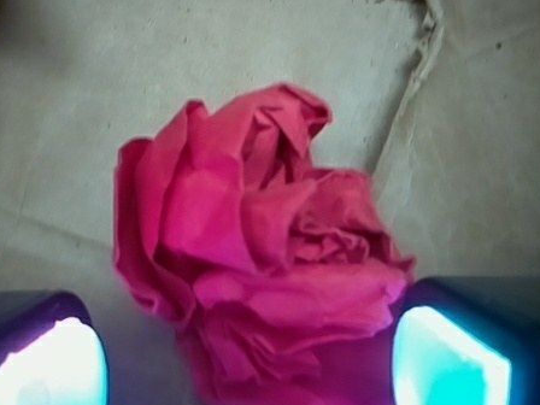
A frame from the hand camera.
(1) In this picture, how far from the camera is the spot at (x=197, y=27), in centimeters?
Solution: The depth is 10.1 cm.
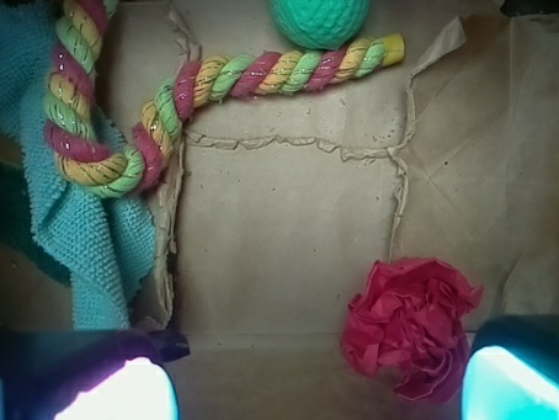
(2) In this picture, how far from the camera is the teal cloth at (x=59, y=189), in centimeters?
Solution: The depth is 16.0 cm.
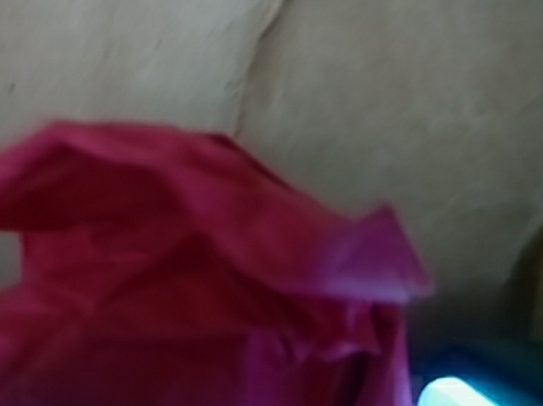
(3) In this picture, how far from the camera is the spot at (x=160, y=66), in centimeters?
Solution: The depth is 7.9 cm.
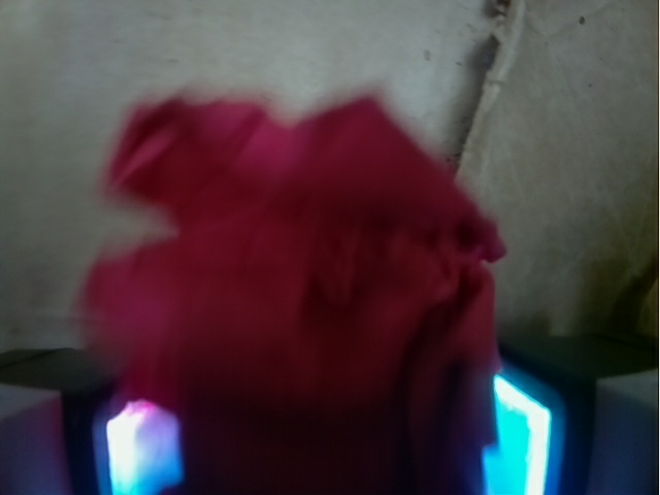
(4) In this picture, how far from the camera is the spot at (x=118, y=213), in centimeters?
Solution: The depth is 6.2 cm.
